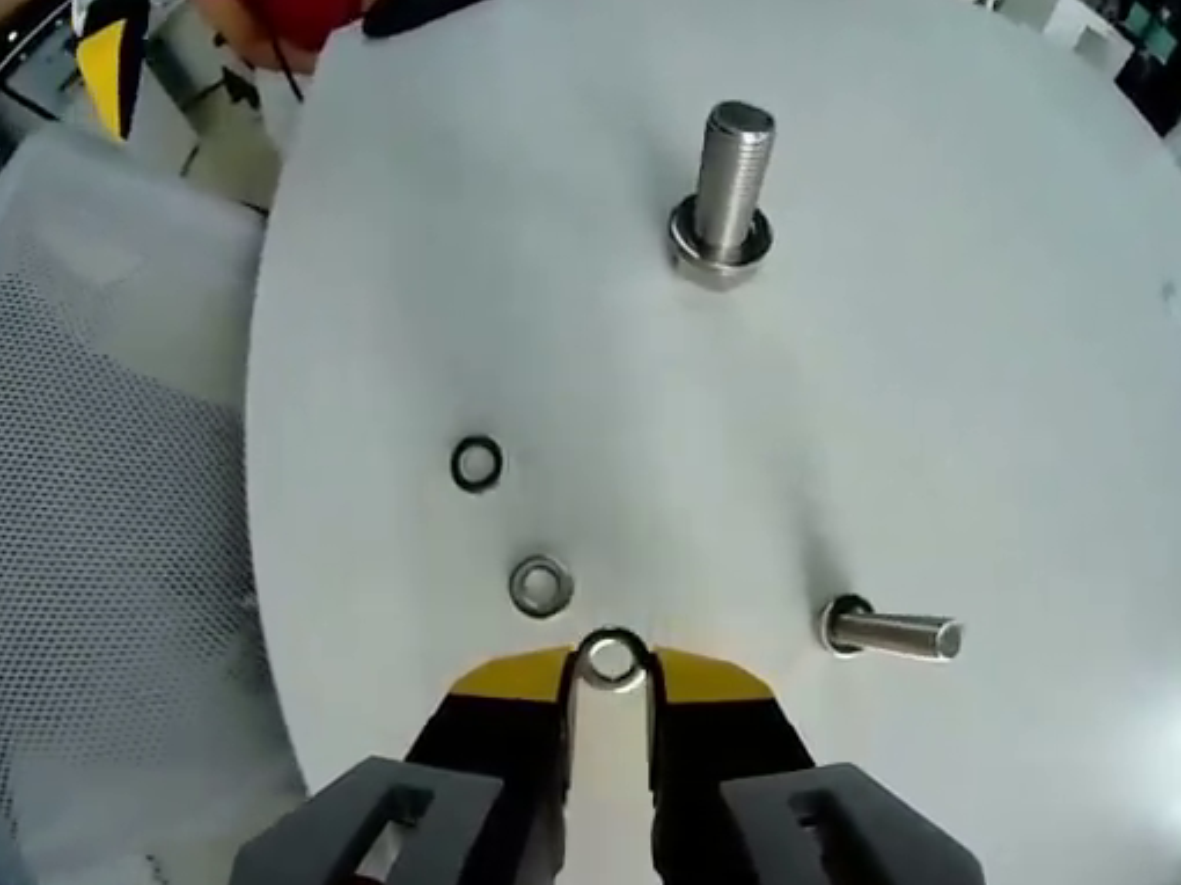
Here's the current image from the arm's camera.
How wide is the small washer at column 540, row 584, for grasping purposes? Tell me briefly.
1.8 cm, roughly.

